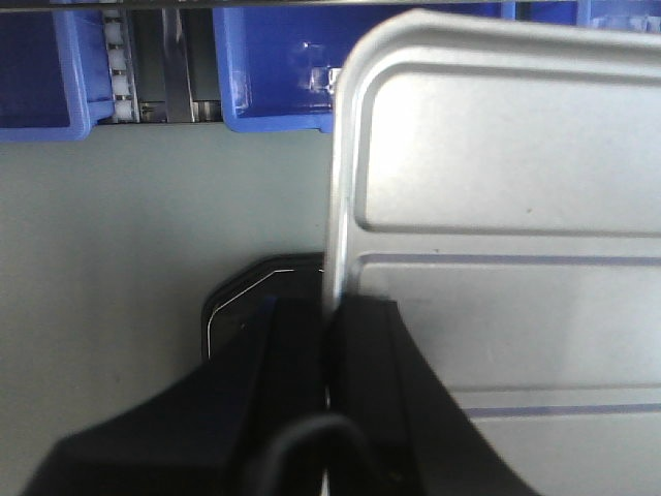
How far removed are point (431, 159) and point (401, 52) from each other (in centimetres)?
3.2

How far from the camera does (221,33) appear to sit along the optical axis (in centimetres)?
63.4

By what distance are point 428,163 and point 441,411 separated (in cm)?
8.2

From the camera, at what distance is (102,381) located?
0.999 m

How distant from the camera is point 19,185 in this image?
928 millimetres

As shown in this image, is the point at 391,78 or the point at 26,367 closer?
the point at 391,78

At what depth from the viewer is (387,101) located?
13.6 cm

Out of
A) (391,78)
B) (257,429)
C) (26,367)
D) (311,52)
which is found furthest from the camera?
(26,367)

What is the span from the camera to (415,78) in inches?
5.29

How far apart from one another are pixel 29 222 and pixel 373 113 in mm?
976

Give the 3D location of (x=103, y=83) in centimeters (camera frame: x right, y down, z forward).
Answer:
(-31.5, -20.7, 75.0)

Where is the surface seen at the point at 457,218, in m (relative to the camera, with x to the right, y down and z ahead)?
(0.040, -0.002, 0.148)

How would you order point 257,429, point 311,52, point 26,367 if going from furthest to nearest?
point 26,367 > point 311,52 > point 257,429

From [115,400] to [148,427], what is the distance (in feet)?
3.451

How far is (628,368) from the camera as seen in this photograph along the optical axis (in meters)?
0.157

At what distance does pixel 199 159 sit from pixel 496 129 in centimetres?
77.2

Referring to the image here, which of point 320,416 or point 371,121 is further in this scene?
point 371,121

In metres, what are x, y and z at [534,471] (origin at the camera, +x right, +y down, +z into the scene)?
(0.068, 0.078, 0.159)

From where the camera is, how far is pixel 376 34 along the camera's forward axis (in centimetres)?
11.7

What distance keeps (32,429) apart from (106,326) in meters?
0.313

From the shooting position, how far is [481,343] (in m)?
0.154

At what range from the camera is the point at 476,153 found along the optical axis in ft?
0.475

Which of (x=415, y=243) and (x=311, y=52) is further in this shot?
(x=311, y=52)
